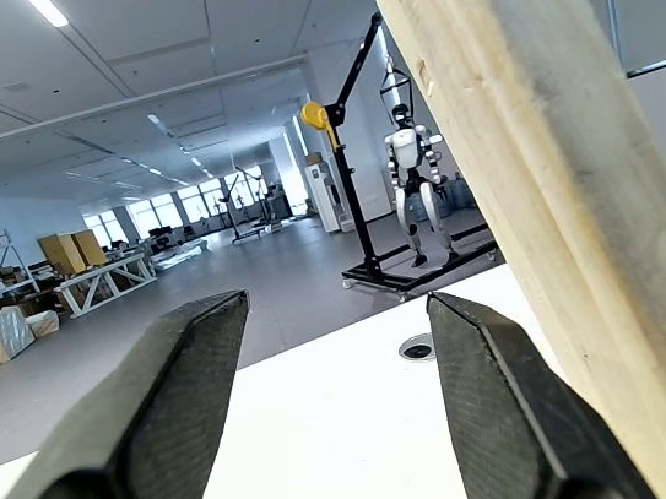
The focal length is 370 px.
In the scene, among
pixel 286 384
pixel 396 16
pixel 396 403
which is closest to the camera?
pixel 396 16

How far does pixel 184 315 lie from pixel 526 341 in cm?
6.6

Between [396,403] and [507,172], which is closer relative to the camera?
[507,172]

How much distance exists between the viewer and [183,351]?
6.6 cm

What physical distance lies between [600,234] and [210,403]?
0.08 meters

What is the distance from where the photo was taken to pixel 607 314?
0.213 ft

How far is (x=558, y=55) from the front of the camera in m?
0.06

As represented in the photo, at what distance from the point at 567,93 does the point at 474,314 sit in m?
0.04

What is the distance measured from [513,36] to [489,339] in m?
0.05

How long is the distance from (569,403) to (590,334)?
2.4 centimetres

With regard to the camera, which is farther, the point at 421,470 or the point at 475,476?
the point at 421,470

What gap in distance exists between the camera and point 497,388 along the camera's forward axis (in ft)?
0.20

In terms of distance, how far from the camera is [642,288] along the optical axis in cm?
6.2

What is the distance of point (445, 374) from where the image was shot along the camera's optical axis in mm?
87

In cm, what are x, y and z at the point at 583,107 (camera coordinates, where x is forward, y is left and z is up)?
(6.2, -4.2, 2.4)

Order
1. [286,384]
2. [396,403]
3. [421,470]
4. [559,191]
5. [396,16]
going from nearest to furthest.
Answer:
[559,191], [396,16], [421,470], [396,403], [286,384]

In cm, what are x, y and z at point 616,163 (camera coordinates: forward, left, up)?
(6.2, -4.7, 1.4)

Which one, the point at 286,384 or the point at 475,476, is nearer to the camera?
the point at 475,476

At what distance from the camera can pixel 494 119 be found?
2.77 inches

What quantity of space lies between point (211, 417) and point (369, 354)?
35.3 centimetres

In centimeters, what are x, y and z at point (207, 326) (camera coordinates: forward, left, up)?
(7.6, 2.5, -1.6)

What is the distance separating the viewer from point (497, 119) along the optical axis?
0.229ft

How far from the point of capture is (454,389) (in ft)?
0.27
